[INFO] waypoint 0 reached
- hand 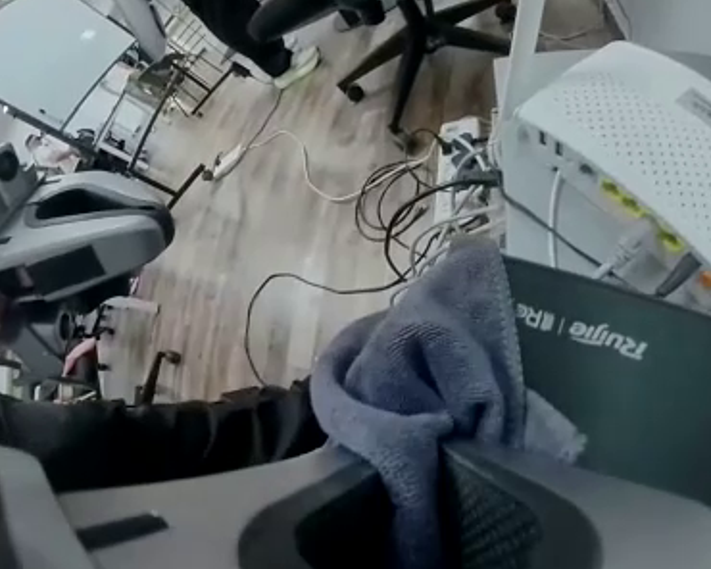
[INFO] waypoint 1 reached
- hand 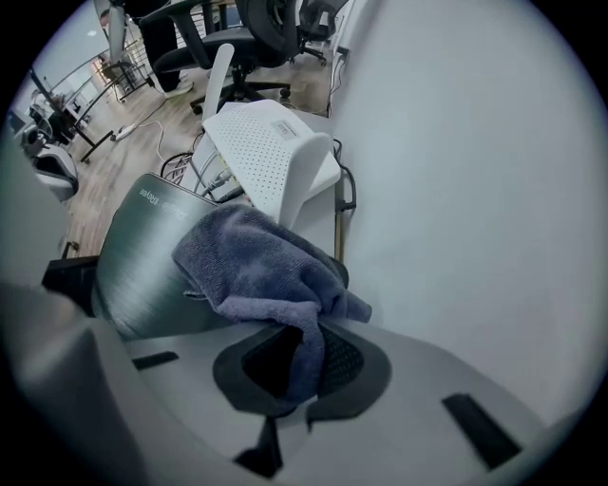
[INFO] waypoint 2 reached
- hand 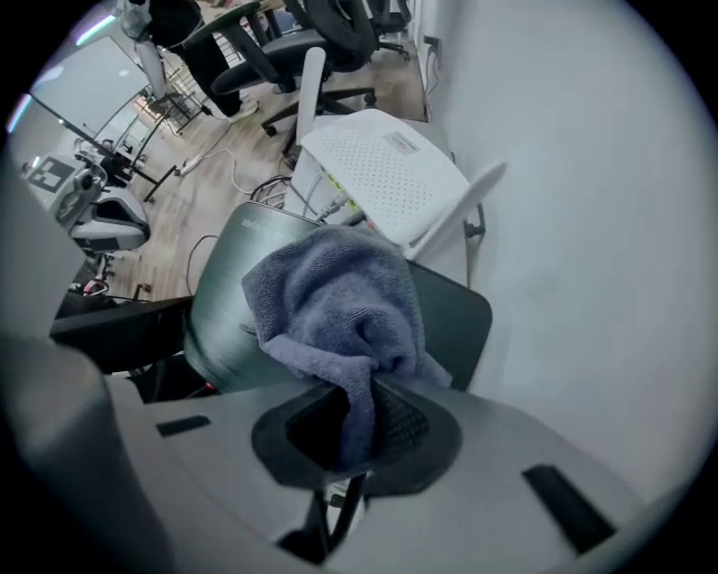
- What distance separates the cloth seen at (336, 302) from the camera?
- Approximately 10.8 centimetres
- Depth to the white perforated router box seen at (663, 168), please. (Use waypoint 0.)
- Approximately 8.7 centimetres
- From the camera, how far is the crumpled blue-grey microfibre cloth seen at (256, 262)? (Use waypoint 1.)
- Approximately 10.7 centimetres
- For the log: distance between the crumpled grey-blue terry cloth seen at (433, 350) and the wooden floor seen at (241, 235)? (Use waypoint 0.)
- Approximately 117.5 centimetres
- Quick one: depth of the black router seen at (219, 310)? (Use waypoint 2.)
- Approximately 11.6 centimetres
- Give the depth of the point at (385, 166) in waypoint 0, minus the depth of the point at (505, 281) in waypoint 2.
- 63.8 centimetres
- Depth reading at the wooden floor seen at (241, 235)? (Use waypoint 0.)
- Approximately 115.1 centimetres
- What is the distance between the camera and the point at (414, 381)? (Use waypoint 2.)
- Approximately 8.5 centimetres
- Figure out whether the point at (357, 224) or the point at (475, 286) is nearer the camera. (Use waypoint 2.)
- The point at (357, 224)
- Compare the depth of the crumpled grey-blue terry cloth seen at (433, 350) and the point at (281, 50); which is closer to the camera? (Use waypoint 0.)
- The crumpled grey-blue terry cloth seen at (433, 350)
